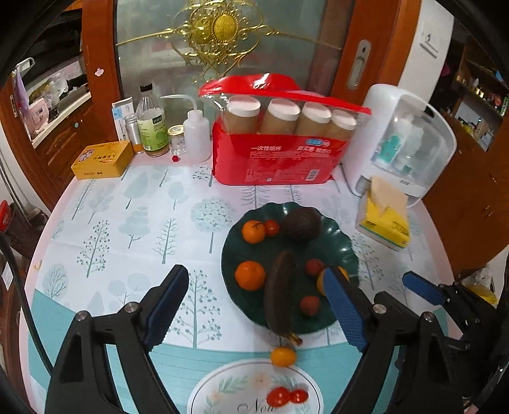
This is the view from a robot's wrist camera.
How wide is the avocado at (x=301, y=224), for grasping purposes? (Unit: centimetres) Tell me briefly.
roughly 7.2 cm
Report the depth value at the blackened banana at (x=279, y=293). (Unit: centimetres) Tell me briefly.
Roughly 25.2 cm.
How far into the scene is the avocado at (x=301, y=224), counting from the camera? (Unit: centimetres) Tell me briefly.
About 32.2 cm from the camera.
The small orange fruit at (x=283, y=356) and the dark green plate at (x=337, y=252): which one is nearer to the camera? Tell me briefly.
Closer: the small orange fruit
